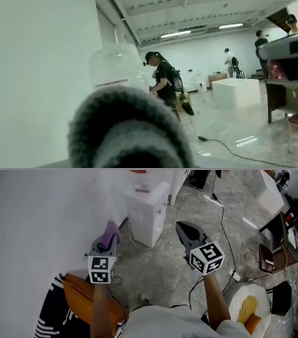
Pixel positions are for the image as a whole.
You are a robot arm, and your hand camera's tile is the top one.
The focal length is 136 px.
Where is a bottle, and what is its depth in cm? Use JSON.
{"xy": [118, 62], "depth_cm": 57.8}
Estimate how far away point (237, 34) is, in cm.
438.2
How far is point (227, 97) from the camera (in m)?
3.062
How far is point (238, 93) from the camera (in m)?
2.757
